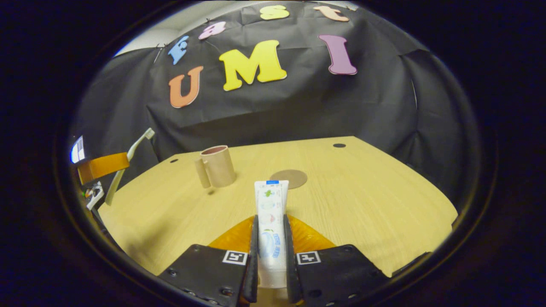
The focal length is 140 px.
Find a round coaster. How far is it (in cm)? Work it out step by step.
Pixel: (292, 175)
Opposite edges: (269, 179), (306, 179)
Apparent size = 306 − 269 = 37 px
Real size ≈ 9.2 cm
Distance = focal length × real size ÷ apparent size = 140 × 9.2 ÷ 37 = 34.8 cm
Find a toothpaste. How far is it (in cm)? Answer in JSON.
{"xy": [271, 190], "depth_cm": 14.7}
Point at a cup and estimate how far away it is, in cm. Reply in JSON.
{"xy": [213, 164], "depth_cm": 30.7}
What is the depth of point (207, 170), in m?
0.312
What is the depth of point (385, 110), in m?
0.485
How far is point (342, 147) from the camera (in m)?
0.490
